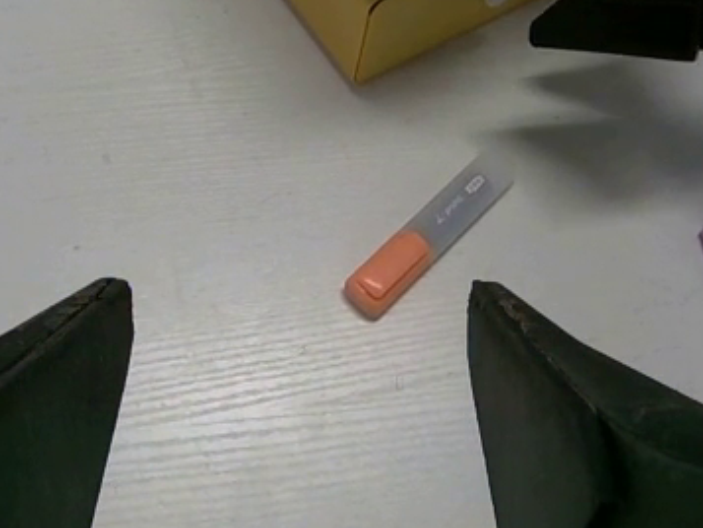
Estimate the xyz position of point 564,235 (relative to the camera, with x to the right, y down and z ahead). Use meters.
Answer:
(0.115, -0.016, 0.423)

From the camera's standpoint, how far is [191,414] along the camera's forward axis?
361 millimetres

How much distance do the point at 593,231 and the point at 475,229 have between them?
66 millimetres

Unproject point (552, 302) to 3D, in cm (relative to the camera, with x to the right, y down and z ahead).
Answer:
(10.4, 1.9, 40.7)

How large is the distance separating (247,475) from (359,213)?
0.144 m

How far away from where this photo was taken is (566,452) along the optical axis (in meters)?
0.089

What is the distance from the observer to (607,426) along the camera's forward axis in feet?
0.263

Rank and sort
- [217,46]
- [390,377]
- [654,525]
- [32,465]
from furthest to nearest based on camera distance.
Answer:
1. [217,46]
2. [390,377]
3. [32,465]
4. [654,525]

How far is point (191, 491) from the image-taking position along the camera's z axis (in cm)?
34.8

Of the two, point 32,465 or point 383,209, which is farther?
point 383,209

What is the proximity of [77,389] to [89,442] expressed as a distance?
1.2cm

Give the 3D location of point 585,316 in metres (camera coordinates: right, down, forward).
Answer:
(0.121, 0.026, 0.406)

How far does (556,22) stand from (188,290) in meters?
0.221

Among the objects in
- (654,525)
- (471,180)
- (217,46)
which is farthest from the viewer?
(217,46)

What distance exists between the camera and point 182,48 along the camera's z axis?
1.433 ft

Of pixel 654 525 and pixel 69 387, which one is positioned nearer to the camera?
pixel 654 525

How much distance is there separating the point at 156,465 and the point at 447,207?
19.1 cm

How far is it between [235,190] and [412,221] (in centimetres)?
9.5

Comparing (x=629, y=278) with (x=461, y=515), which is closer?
(x=461, y=515)

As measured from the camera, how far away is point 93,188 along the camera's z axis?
397 millimetres

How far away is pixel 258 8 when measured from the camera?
455 mm

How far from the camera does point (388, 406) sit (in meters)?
0.374

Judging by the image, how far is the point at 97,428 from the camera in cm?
12.9
